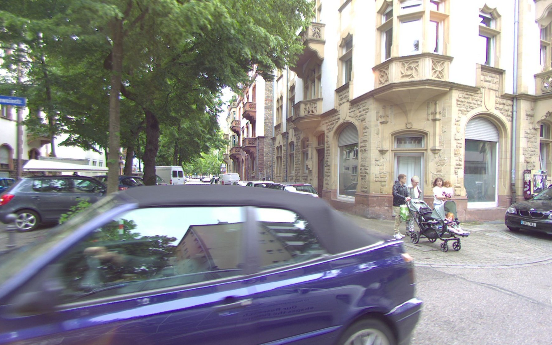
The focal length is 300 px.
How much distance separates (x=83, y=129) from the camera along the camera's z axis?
10738 millimetres

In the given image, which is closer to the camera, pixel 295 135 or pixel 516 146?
pixel 516 146

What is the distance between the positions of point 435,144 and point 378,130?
6.30ft

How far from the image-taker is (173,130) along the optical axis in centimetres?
3048

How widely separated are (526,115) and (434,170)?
190 inches

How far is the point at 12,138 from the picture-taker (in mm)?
23554

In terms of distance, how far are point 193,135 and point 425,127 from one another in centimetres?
2608

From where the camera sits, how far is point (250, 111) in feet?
106

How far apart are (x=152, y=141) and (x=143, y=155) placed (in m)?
0.76

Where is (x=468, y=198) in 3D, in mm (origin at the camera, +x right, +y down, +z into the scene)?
(7127, 942, 11407)

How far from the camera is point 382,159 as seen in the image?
11323 mm

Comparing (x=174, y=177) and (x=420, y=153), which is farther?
(x=174, y=177)

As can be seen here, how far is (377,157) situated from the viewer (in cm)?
1137

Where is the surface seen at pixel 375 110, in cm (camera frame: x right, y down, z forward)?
(367, -221, 1139)

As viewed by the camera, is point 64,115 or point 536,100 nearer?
point 64,115

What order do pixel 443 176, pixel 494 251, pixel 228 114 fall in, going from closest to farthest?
pixel 494 251
pixel 443 176
pixel 228 114

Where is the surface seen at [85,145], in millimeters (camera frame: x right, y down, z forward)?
(-8095, -1104, 12882)

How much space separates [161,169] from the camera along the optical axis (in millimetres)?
29673

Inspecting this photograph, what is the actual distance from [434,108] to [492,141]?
11.7ft

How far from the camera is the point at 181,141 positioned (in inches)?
1432

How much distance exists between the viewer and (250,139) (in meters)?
32.3

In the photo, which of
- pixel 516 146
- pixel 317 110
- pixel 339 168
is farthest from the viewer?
pixel 317 110

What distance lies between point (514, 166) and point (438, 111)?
13.2ft
